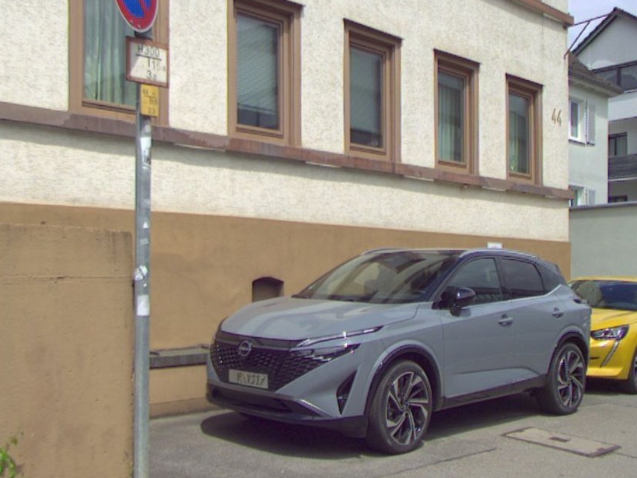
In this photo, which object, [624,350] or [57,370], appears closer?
[57,370]

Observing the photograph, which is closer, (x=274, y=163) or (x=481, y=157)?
(x=274, y=163)

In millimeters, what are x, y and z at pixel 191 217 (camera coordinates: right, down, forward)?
(-1282, -207, 7703)

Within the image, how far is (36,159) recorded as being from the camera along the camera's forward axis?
662cm

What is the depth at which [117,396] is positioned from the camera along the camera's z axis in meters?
6.71

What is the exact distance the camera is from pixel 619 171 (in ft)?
112

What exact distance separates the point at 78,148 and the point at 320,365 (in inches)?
120

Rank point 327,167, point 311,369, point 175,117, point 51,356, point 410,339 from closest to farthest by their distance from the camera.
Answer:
point 51,356
point 311,369
point 410,339
point 175,117
point 327,167

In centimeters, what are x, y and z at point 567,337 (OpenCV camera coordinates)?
(248, 96, 789)

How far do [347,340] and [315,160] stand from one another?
12.4 ft

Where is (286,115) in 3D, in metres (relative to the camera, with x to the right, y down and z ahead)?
(-0.38, -1.35, 8.90)

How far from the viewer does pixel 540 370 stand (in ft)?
24.5

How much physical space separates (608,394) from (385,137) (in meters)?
4.02

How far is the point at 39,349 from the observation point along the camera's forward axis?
3.40 metres

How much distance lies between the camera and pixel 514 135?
42.4 feet

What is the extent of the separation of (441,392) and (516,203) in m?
6.48

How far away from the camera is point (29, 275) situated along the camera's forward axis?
3395 millimetres

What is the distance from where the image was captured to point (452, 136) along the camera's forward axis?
11.7 meters

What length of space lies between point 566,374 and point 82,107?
5.33m

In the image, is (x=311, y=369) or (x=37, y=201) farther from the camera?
(x=37, y=201)

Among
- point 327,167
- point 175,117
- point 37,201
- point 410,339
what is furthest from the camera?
point 327,167

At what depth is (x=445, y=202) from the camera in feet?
35.8

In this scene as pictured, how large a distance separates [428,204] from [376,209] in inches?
42.0
